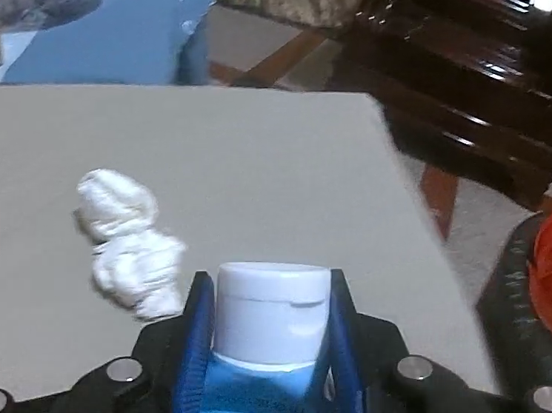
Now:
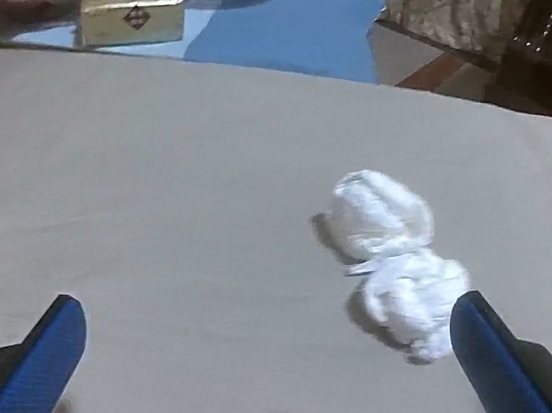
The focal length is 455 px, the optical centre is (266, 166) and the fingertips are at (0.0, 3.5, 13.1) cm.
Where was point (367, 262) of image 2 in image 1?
[106, 243]
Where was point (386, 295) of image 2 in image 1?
[109, 268]
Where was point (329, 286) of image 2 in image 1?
[78, 264]
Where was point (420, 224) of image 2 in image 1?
[146, 209]
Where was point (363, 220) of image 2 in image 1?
[97, 209]
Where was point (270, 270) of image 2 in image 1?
[35, 255]
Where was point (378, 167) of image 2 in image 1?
[112, 165]
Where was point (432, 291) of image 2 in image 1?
[142, 262]
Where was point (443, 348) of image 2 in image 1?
[159, 307]
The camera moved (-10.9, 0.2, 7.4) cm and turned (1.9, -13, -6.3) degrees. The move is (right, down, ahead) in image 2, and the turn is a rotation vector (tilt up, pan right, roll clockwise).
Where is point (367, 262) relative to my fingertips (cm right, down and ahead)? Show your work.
In image 1: (106, 243)
Lens distortion: too large to triangulate
Depth ≈ 26.7 cm
Right of the camera ≈ 6.1 cm
Down from the camera ≈ 5.8 cm
From the fingertips = (right, down, depth) - fingertips = (6.1, 5.8, 26.7) - (0.0, 3.5, 13.1) = (6.1, 2.3, 13.6) cm
Between the fingers? no
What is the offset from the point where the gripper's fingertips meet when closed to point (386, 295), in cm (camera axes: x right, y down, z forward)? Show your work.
In image 1: (109, 268)
Lens distortion: too large to triangulate
Depth ≈ 22.9 cm
Right of the camera ≈ 6.3 cm
Down from the camera ≈ 6.9 cm
From the fingertips = (right, down, depth) - fingertips = (6.3, 6.9, 22.9) - (0.0, 3.5, 13.1) = (6.3, 3.4, 9.8) cm
Between the fingers? no
